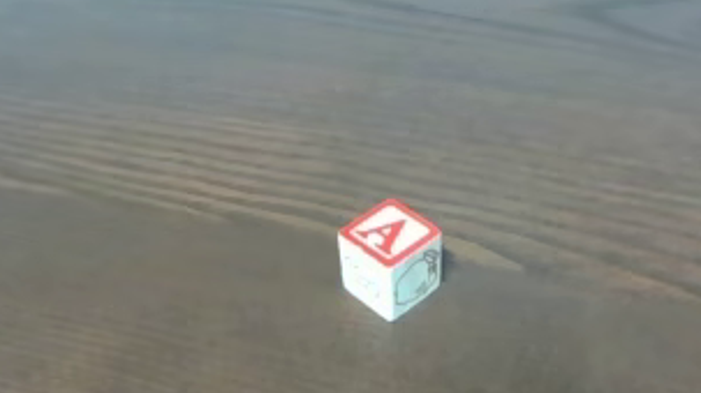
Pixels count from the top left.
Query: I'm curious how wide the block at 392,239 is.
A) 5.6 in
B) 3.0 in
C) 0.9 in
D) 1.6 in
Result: D
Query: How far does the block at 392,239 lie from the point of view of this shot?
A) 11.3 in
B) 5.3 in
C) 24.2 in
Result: A
